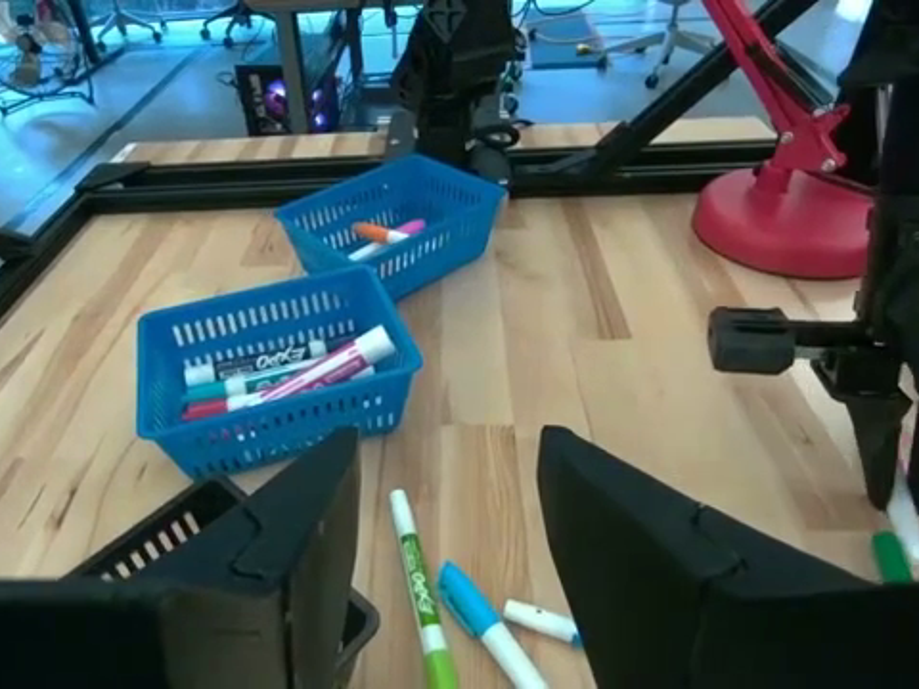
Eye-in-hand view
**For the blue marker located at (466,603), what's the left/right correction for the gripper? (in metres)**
Right by 0.021 m.

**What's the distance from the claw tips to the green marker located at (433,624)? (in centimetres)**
19.2 cm.

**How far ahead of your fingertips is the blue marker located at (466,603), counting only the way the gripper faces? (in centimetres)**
12.6 cm.

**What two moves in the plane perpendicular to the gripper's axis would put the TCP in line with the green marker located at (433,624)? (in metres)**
Right by 0.006 m, down by 0.151 m.

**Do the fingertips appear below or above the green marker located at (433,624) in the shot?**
Above.

